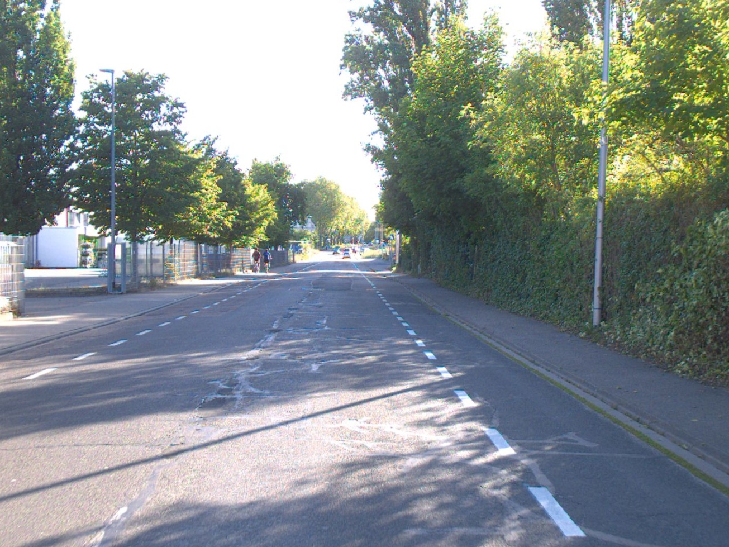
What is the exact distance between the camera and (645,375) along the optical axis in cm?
1106

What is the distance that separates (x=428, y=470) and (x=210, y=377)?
16.6 feet

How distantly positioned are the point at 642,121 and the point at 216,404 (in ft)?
21.2

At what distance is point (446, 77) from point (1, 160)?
1495 centimetres

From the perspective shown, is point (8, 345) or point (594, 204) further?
point (594, 204)

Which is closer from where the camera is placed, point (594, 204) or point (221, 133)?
point (594, 204)

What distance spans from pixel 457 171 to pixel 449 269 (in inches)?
451

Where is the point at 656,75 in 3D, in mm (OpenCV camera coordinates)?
(3717, -2395, 11399)

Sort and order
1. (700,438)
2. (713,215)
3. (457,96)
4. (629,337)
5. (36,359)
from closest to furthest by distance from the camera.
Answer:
1. (700,438)
2. (713,215)
3. (36,359)
4. (629,337)
5. (457,96)

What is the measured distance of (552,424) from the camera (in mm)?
8148

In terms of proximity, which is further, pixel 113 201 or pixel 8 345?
pixel 113 201

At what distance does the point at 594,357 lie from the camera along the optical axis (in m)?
13.0

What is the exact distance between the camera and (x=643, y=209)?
14.0 m

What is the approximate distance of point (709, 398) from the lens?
9.30 metres

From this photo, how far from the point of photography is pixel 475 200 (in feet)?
93.3

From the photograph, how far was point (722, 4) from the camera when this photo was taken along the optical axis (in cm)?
875

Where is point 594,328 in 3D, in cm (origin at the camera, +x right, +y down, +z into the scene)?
(408, 94, 1598)

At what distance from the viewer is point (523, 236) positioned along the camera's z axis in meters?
24.4

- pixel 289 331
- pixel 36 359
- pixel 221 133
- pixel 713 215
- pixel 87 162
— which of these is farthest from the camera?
pixel 221 133

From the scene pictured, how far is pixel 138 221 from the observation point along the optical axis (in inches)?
1380

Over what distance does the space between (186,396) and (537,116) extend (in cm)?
1253

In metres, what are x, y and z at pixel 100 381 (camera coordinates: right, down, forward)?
(-3.08, 1.20, 10.59)

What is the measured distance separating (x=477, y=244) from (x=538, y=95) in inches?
485
